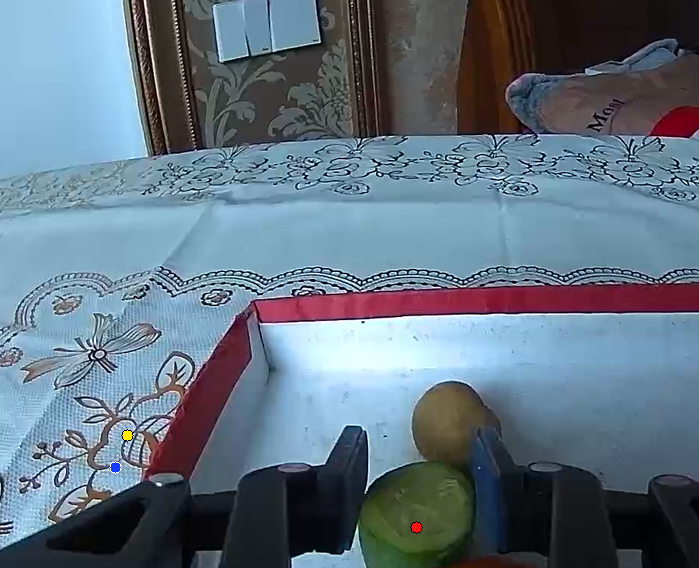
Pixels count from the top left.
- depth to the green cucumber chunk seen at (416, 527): 5.4 inches.
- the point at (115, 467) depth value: 8.1 inches.
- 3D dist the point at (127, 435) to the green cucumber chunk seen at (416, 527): 5.4 inches.
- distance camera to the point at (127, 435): 8.7 inches.
